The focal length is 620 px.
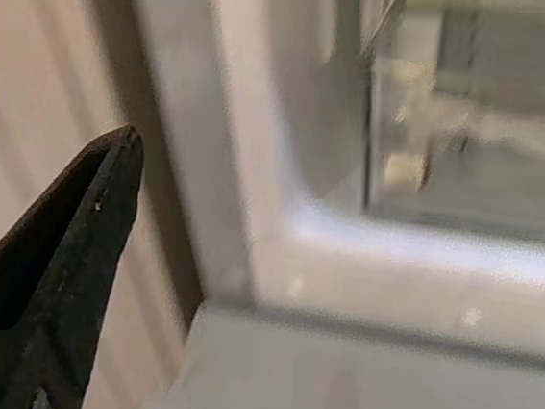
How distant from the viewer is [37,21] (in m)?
0.235

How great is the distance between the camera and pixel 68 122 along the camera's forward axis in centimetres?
27.1

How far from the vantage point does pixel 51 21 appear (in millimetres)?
238

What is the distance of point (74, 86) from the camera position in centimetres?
26.1
